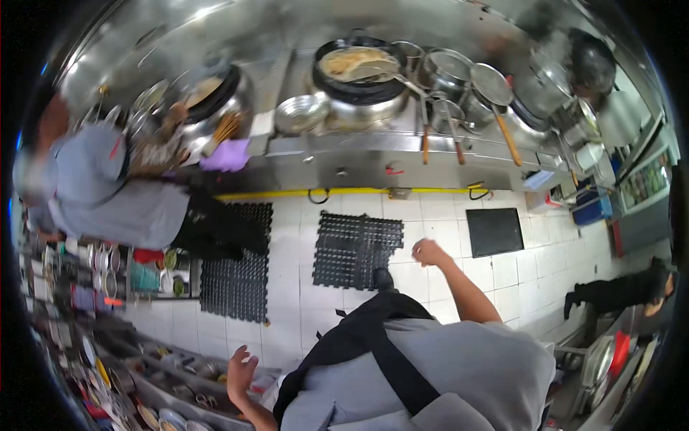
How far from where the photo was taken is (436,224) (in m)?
1.515

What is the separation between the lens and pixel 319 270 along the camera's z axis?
1392 mm

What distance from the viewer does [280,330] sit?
1255mm

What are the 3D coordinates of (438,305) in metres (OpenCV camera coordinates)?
(0.583, 0.600, 1.292)

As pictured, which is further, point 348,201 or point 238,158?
point 348,201

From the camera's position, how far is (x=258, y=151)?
31.93 inches

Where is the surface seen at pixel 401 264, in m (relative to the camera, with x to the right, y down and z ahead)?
(0.343, 0.330, 1.416)

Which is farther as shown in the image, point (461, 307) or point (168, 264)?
point (168, 264)

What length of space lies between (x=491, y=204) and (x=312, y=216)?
143.7cm

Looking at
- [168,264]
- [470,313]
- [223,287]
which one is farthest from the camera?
[223,287]

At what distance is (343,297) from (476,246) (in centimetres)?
104.4

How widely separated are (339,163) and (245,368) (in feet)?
4.417

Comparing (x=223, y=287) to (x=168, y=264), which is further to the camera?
(x=223, y=287)

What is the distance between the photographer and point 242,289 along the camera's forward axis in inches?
51.67

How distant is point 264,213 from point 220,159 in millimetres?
699

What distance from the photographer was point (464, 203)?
1.541 metres

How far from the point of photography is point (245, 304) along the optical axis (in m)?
1.281

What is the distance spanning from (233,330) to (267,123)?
1326 mm

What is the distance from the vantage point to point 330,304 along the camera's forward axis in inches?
52.11

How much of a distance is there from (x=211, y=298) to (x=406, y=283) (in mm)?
1373

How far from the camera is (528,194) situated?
1.581 metres

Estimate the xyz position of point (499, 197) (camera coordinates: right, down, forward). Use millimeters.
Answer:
(1317, -150, 1611)

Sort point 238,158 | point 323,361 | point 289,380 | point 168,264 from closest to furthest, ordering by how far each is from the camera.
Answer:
point 289,380 < point 323,361 < point 238,158 < point 168,264
